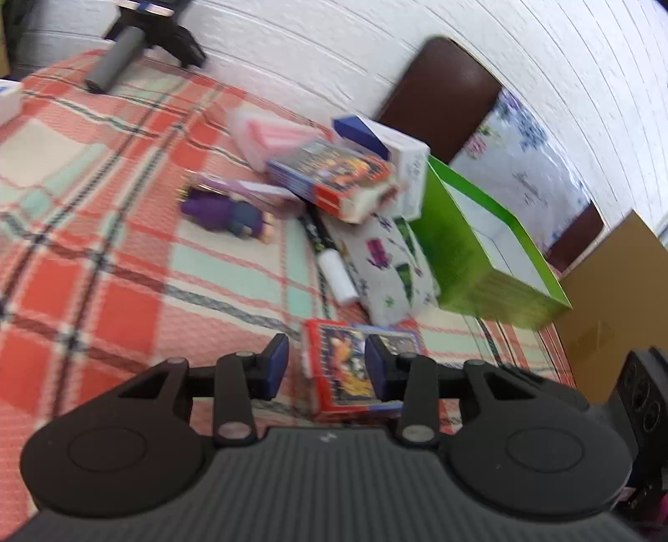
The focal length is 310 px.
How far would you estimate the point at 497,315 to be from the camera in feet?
1.054

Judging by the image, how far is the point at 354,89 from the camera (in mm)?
448

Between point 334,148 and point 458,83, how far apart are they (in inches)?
13.72

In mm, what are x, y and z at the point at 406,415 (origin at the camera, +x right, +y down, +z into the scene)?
(19, 35, 67)

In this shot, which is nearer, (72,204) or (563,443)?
(563,443)

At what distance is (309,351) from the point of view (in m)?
0.172

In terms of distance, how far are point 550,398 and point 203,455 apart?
0.279 feet

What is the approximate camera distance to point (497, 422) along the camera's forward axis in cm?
5.8

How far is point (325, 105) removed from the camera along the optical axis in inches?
18.34

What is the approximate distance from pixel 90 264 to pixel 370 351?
149 mm

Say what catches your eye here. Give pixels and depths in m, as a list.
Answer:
- green open box (479,245): 0.259 m
- marker (330,258): 0.228 m

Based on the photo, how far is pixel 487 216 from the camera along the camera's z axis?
48.5cm

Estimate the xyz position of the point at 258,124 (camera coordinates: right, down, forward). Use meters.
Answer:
(-0.063, -0.137, 0.267)

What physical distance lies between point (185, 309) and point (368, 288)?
122 millimetres

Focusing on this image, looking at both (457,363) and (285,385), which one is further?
(457,363)

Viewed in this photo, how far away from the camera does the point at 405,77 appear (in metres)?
0.424

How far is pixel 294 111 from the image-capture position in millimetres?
467

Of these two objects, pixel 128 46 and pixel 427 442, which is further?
pixel 128 46
